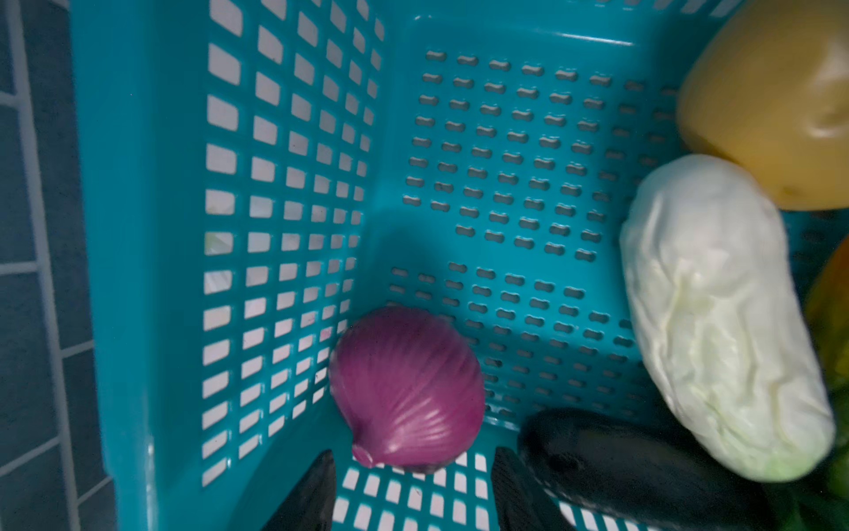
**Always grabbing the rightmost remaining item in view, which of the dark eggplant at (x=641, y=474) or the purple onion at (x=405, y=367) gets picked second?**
The purple onion.

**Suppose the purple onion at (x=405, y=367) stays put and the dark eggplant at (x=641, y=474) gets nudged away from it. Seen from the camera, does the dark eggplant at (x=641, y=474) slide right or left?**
Right.

